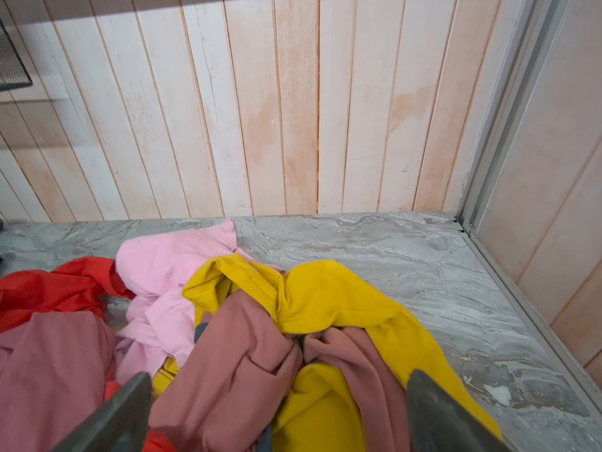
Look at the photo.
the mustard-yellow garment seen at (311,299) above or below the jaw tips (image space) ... above
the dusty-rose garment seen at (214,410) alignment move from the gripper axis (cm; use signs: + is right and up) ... (-5.2, -14.3)
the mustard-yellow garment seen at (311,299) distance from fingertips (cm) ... 17.4
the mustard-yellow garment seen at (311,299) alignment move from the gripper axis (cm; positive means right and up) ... (3.5, -8.7)
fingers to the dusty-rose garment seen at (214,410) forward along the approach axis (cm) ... 8.1
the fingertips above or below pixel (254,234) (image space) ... below
